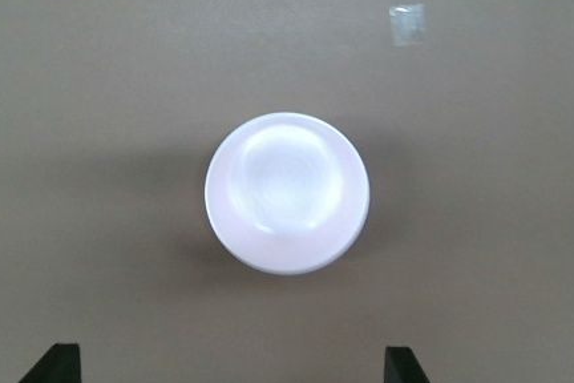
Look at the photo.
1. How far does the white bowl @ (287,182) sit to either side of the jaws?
right: 2.7 cm
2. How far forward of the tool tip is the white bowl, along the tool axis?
26.4 cm
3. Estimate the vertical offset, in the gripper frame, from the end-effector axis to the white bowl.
up: 2.2 cm
